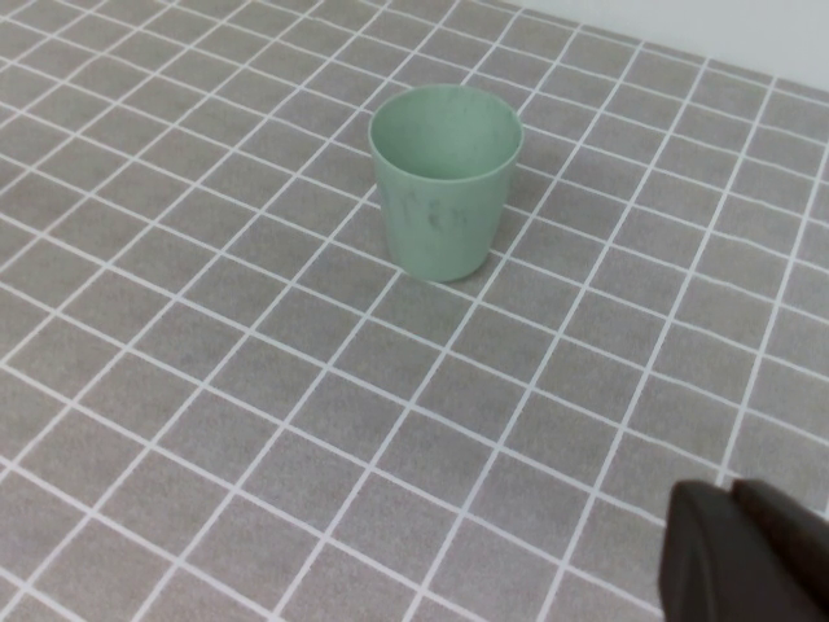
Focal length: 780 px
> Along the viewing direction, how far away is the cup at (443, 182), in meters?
0.377 meters.
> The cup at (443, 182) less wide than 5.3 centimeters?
No.
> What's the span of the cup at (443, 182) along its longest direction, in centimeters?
10.5 centimeters.
